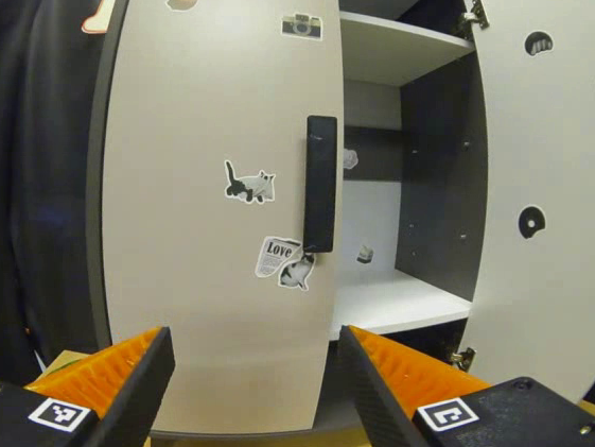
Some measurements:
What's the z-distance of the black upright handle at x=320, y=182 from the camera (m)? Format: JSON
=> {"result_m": 0.316}
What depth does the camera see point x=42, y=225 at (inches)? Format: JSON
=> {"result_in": 26.7}
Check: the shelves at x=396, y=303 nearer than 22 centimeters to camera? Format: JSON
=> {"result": false}
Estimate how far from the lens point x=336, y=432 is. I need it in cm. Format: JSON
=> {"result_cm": 43.2}
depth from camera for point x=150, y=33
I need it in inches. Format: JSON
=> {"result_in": 11.0}
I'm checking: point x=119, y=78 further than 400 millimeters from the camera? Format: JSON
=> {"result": false}
